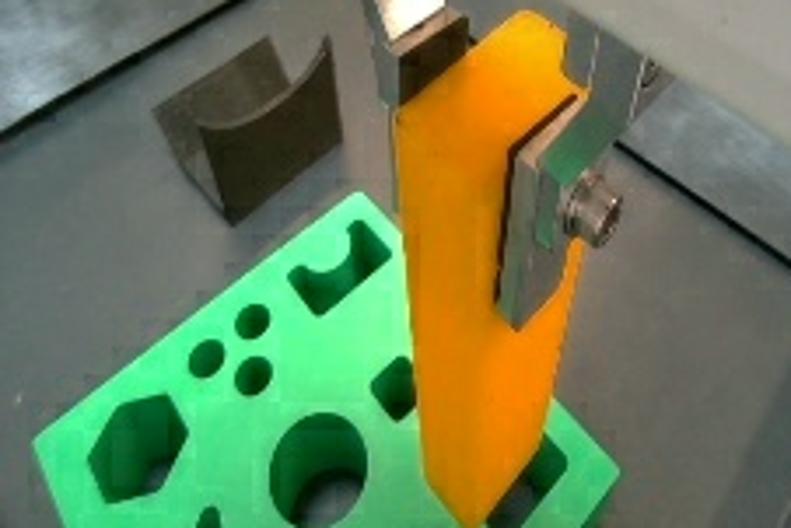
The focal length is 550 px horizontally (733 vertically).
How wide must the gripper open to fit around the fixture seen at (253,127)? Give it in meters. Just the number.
0.142

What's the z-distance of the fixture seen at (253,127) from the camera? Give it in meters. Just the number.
0.421

